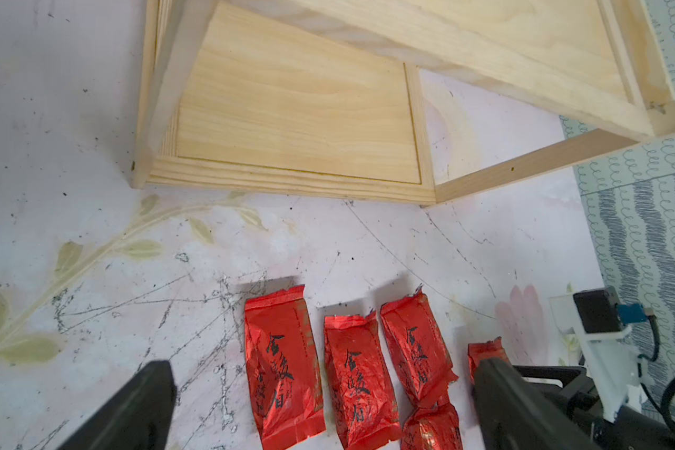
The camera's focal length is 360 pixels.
[request] How far do I shift left or right to line up with the red tea bag @ [283, 372]? [mm] Roughly is fine.
[reply] Left 30 millimetres
[request] Along the approach axis only, how far from the fingertips to the red foil sachet @ [420, 354]? [mm] Roughly is fine.
[reply] 164 millimetres
[request] How far apart sideways are the gripper tips and the red foil sachet @ [420, 354], and in what direction? [mm] Roughly is fine.
[reply] Right 90 millimetres
